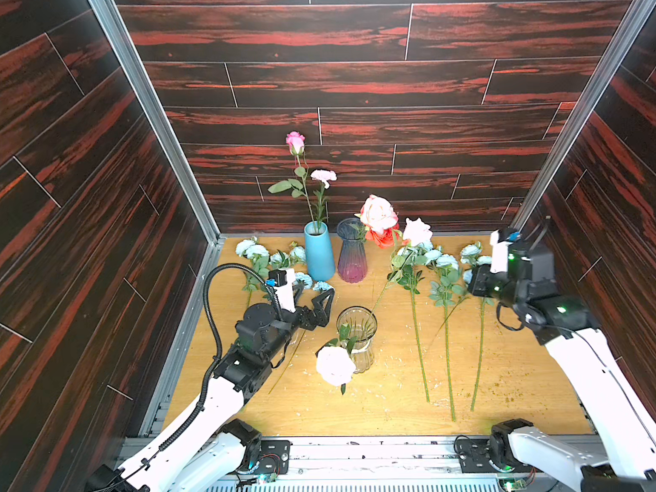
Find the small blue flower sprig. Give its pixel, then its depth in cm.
(262, 261), 109.3 cm
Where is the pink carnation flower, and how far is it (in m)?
(326, 175), 0.904 m
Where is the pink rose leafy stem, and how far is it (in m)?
(375, 212), 0.672 m
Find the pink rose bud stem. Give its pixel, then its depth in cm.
(295, 140), 86.1 cm
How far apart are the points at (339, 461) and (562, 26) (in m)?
1.16
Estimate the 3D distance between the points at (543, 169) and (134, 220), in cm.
122.0
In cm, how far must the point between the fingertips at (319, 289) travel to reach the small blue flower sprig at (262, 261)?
42.3
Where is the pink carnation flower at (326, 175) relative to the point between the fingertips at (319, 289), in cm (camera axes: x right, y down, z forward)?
0.5, -31.6, 15.8
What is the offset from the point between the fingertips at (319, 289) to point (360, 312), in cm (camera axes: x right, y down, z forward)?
9.9, 5.9, 3.5
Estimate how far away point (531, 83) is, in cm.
82.2
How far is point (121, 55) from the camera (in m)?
0.75
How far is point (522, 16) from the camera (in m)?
0.71
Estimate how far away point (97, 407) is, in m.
0.69
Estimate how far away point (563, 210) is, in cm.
96.7
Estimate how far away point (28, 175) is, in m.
0.54
